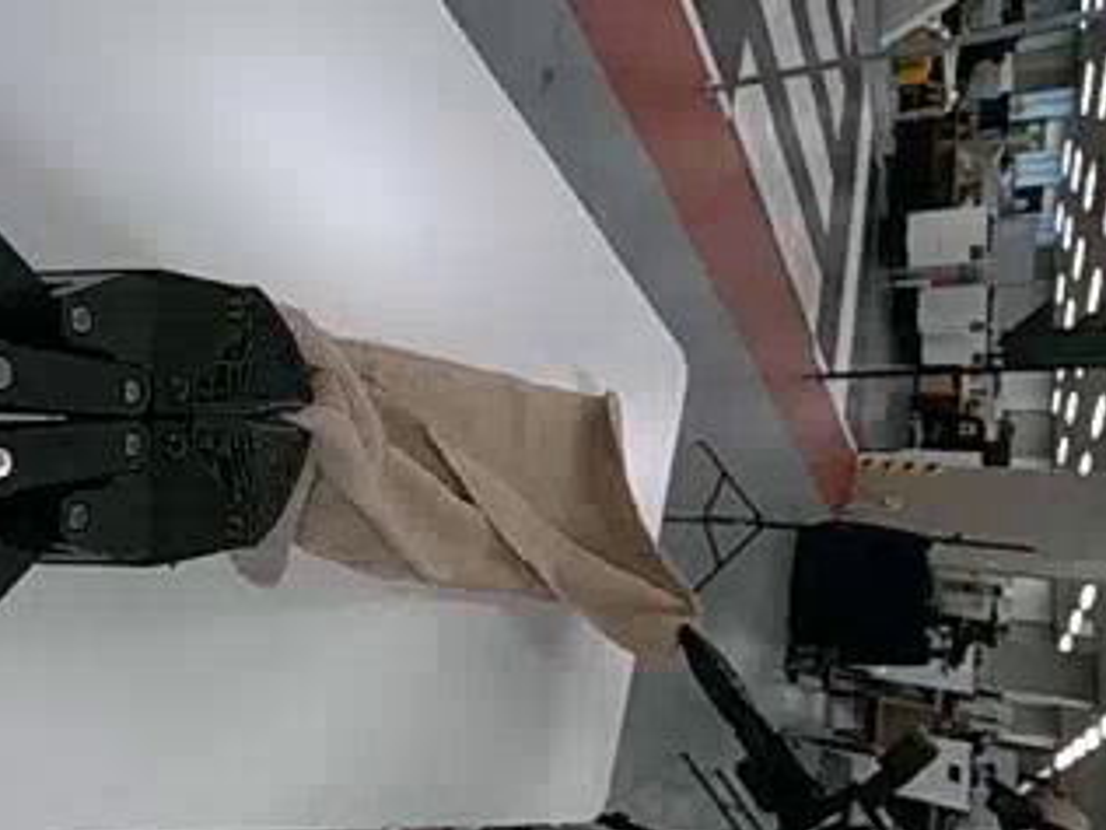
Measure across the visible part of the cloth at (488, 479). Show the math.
Actual span ≈ 18.8 cm
Edges: (466, 589), (509, 377)
Span in pixels = √((509 − 466)² + (589 − 377)²) = 216 px
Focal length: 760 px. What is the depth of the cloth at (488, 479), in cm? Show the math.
Distance from the camera = focal length × actual span / span in pixels = 760 × 18.8 / 216 = 66.1 cm
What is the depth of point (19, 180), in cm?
34.3
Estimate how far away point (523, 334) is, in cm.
70.7
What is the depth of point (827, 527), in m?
4.811
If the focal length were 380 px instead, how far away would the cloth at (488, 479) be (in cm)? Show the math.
Distance from the camera = focal length × actual span / span in pixels = 380 × 18.8 / 216 = 33.1 cm
